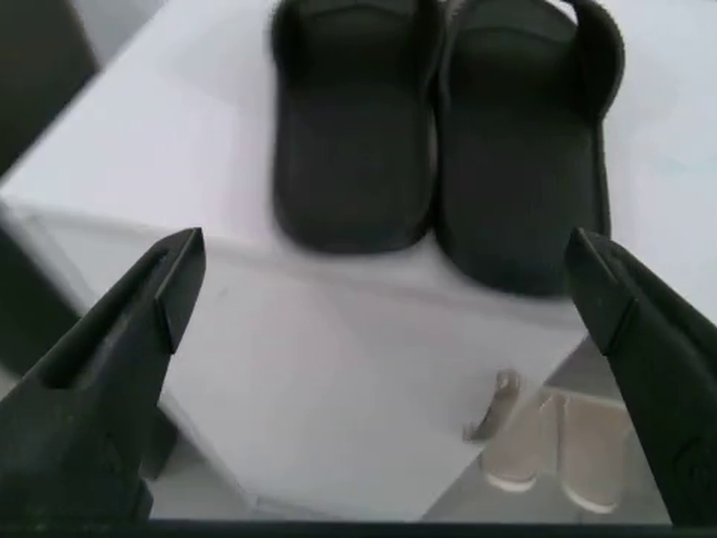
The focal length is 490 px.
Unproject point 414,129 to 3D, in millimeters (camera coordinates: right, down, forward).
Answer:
(33, -82, 287)

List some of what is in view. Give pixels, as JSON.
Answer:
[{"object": "handle", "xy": [496, 405]}]

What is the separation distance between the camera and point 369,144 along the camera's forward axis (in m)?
0.28

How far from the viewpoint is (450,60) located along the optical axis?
30.4 cm

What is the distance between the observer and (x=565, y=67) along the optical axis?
0.30 m

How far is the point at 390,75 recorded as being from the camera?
30.6 cm

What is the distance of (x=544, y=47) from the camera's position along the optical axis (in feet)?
1.01

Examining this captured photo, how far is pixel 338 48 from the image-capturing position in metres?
0.31

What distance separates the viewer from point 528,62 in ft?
0.98

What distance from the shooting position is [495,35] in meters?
0.31
